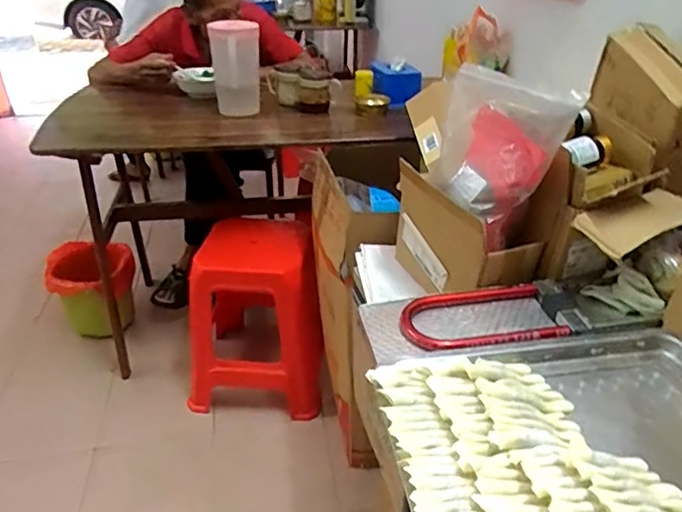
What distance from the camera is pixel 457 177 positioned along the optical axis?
75.8 cm

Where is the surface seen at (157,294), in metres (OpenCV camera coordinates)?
(-0.591, 0.123, 1.757)

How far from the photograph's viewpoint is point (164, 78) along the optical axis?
1488 millimetres

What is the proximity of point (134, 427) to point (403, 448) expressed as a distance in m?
1.201

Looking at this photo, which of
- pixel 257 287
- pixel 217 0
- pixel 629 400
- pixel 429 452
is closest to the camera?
pixel 429 452

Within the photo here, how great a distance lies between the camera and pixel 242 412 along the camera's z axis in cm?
153.8

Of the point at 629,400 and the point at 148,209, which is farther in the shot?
the point at 148,209

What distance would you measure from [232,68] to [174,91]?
285mm

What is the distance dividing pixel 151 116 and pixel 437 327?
0.986 metres

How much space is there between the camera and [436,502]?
1.483ft

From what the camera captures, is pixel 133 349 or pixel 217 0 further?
pixel 133 349

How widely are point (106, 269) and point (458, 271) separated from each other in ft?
3.819

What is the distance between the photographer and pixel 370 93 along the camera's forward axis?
1.434m

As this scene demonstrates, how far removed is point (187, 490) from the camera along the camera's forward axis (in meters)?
1.342

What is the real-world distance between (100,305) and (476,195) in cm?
130.4

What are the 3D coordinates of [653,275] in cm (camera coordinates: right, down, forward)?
(41.5, 2.6, 70.8)

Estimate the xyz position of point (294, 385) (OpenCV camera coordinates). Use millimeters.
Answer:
(-126, 355, 1485)

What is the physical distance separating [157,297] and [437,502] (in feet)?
4.824

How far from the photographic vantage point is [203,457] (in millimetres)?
1422

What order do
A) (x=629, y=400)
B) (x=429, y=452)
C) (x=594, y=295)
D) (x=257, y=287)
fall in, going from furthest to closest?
(x=257, y=287) > (x=594, y=295) > (x=629, y=400) > (x=429, y=452)

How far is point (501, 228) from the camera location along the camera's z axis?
74.8 cm

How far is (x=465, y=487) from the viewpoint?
476mm

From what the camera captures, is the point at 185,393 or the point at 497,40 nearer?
the point at 497,40
